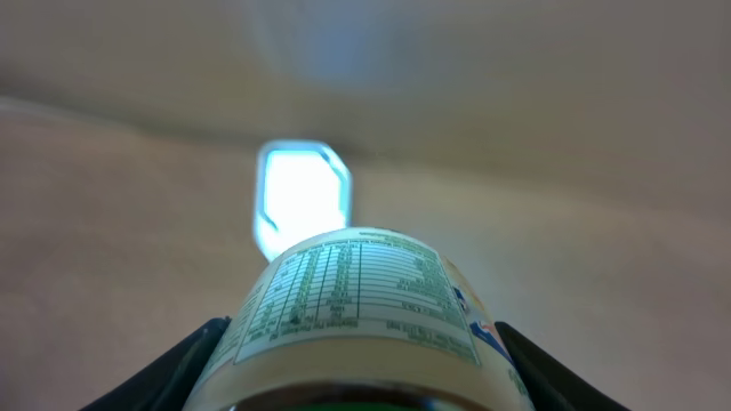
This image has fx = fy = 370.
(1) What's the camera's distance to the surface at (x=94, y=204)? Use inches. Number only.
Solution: 20
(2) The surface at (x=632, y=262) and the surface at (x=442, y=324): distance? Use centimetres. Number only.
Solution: 46
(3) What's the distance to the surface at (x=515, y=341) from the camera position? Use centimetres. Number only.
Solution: 8
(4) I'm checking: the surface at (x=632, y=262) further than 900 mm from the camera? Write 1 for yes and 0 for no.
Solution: 0
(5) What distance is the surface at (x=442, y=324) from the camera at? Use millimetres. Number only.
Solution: 73
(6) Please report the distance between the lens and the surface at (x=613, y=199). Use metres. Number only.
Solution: 0.45
